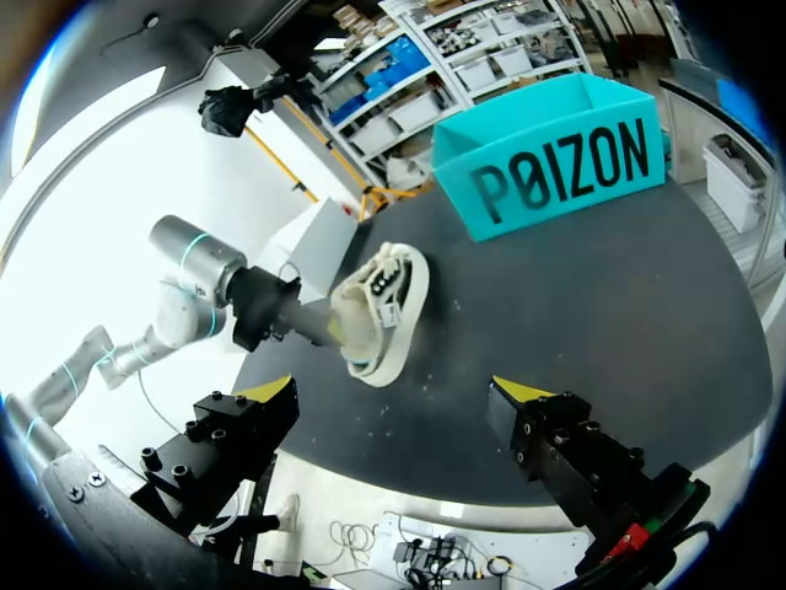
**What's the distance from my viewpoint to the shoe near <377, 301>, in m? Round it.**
About 0.37 meters.

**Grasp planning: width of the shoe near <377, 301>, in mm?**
About 135 millimeters.

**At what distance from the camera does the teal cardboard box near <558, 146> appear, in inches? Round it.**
About 10 inches.

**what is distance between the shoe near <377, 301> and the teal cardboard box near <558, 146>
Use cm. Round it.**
About 34 centimeters.

